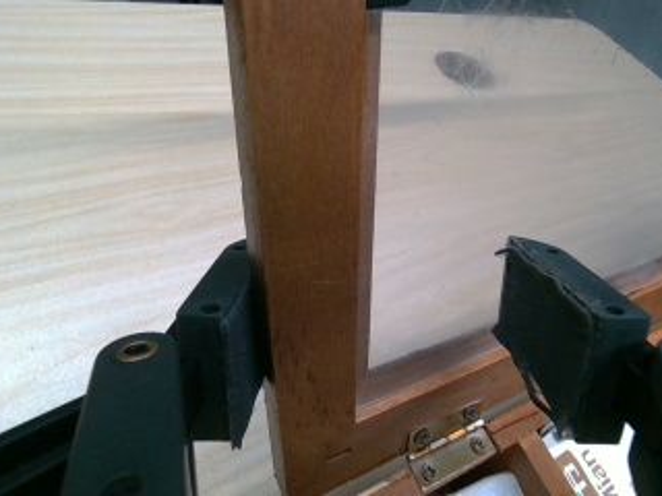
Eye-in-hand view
Would you say the spot at x=288, y=203 or the spot at x=193, y=139 is farther from the camera? Answer: The spot at x=193, y=139.
Which is farther from the spot the photo was taken from, the spot at x=67, y=298 or the spot at x=269, y=290? Answer: The spot at x=67, y=298.
Is it the spot at x=17, y=54 or the spot at x=301, y=337 that's farther from the camera? Answer: The spot at x=17, y=54.
Estimate, in the real 3D scene, the distance from the spot at x=288, y=203 to the spot at x=193, y=139. A rough figure will do. Answer: 18 cm.
distance camera the spot at x=17, y=443
A rough figure will do. Answer: 6 cm.
I need the actual distance from the spot at x=269, y=290 to the spot at x=17, y=54, not the on-screen one. A rough figure will do. Answer: 25 cm.
